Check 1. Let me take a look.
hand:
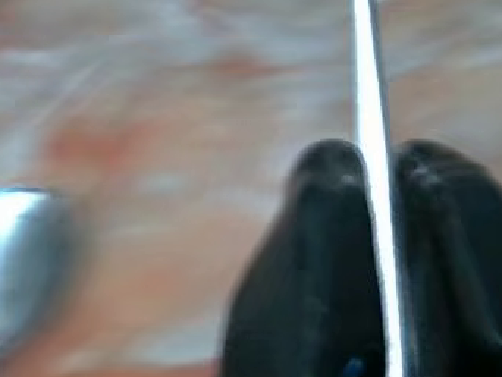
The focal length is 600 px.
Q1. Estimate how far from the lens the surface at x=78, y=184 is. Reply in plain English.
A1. 22.2 centimeters, roughly.

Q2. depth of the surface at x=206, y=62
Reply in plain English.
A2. I'd estimate 25.6 centimeters.

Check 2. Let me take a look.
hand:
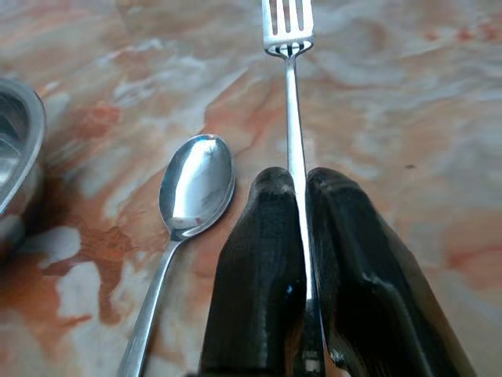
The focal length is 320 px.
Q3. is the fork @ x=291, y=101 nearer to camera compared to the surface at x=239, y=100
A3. Yes.

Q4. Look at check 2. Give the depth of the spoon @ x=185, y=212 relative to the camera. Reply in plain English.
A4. It's 14.3 centimeters away.

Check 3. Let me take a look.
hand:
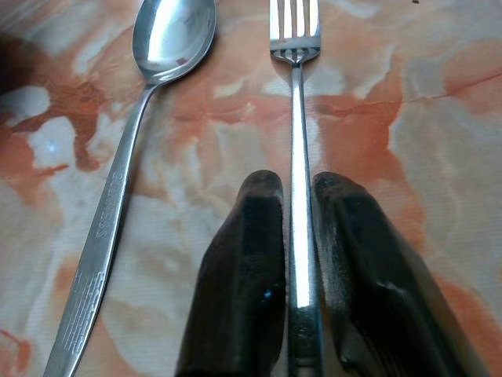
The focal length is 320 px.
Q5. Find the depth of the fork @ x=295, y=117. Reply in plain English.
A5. About 12.0 centimeters.

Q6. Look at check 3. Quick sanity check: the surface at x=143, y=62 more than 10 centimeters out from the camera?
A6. Yes.

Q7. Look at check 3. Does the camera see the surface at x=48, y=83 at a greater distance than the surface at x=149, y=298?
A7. Yes.

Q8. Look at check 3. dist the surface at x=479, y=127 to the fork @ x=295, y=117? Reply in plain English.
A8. 6.3 centimeters or so.

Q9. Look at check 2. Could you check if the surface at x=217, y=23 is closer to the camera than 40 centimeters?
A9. Yes.

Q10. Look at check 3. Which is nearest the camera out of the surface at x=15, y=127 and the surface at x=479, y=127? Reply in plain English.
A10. I'd say the surface at x=479, y=127.

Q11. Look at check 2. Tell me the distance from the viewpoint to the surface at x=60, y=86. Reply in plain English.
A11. It's about 26.6 centimeters away.

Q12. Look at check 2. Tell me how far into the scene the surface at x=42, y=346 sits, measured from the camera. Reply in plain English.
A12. 13.3 centimeters, roughly.

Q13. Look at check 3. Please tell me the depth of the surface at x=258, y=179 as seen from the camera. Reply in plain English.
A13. That's 10.5 centimeters.

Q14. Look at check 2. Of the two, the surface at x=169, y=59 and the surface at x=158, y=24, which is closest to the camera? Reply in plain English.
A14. The surface at x=169, y=59 is the nearer one.

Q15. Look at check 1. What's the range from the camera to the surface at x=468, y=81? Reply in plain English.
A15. About 20.8 centimeters from the camera.

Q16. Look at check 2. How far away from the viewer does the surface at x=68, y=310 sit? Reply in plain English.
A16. That's 14.1 centimeters.

